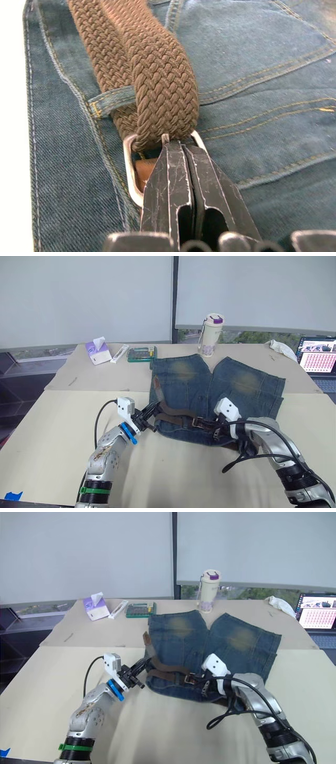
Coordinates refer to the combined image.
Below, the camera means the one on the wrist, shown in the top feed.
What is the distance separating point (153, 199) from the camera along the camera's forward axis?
0.062 meters

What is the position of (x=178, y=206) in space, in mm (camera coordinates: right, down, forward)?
(3, 22, 57)

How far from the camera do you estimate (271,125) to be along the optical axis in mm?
127

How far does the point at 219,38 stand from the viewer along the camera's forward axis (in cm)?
17.6

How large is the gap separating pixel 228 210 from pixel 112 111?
0.084m

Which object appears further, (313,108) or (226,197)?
(313,108)

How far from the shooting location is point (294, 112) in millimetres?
134

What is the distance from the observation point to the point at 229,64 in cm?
15.8

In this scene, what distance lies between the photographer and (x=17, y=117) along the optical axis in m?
0.123

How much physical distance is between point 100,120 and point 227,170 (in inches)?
2.96

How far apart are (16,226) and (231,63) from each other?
0.164 metres

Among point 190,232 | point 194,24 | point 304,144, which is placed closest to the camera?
point 190,232

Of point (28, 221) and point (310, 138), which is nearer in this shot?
point (28, 221)

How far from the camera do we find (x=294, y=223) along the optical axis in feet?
0.316

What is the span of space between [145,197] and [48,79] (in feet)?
0.382

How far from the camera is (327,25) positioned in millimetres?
197

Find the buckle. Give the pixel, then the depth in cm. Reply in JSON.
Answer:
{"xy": [131, 167], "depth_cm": 9.7}

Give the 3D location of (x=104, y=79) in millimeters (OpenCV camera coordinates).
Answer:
(-40, -29, 128)
